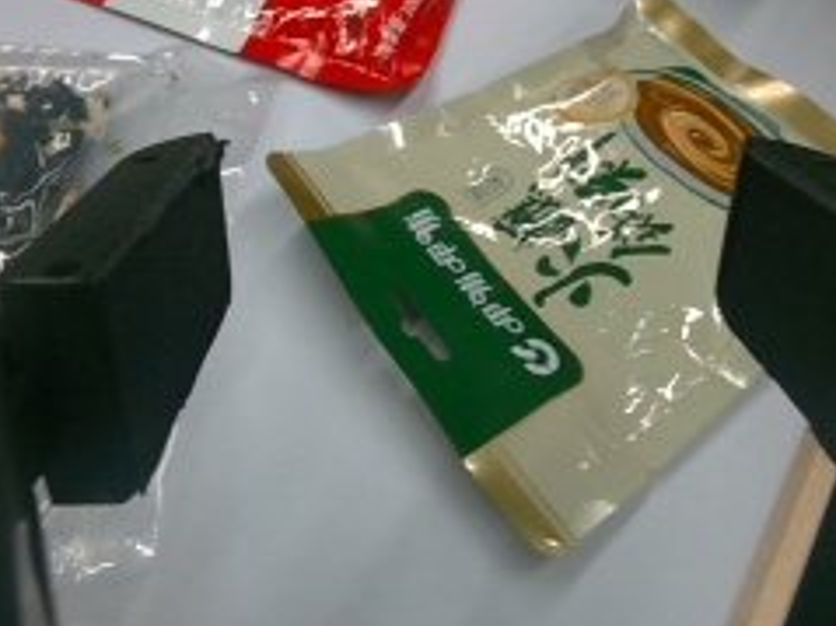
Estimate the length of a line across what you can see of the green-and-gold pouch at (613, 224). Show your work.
Real span ≈ 12.9 cm
Endpoints: (497, 82), (747, 388)
Apparent span = sqrt((747 - 497)^2 + (388 - 82)^2) = 395 px
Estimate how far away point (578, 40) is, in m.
0.282
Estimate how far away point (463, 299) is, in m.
0.212
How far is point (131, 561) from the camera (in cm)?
16.9
